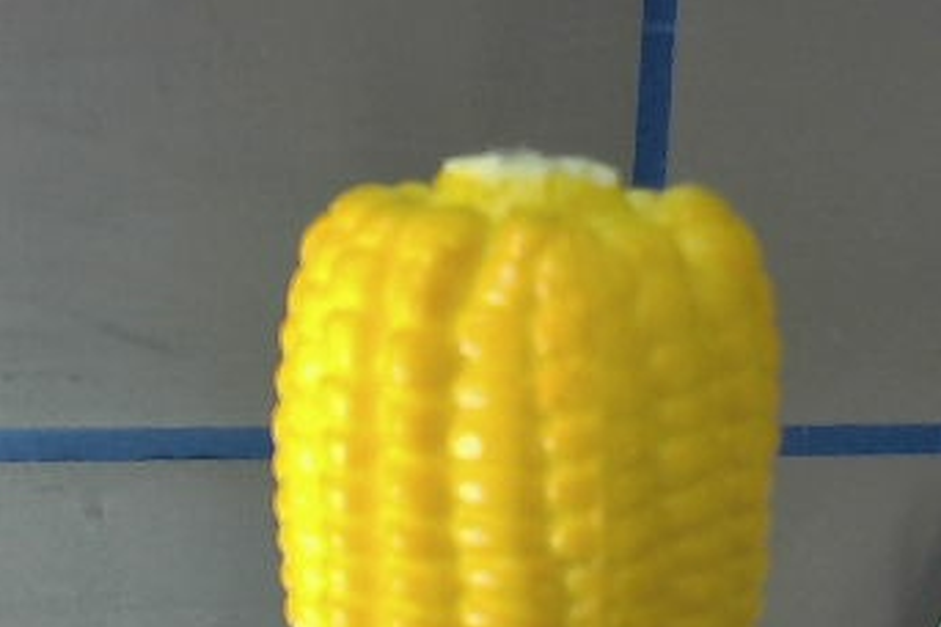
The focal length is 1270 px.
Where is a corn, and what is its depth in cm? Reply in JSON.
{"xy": [524, 430], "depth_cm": 11.3}
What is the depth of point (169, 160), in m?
0.35
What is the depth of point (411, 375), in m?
0.11
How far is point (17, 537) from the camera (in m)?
0.36
